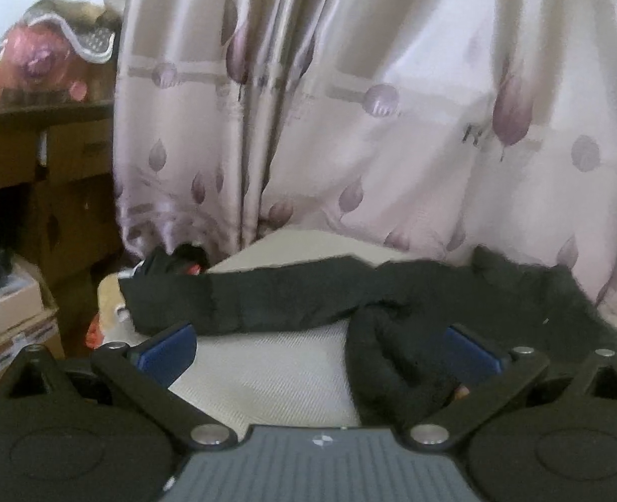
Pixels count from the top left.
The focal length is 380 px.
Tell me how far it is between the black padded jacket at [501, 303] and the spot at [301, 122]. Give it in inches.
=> Approximately 20.6 inches.
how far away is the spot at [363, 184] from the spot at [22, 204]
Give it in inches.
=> Estimated: 33.8 inches.
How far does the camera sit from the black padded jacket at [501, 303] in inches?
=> The camera is 24.3 inches from the black padded jacket at [501, 303].
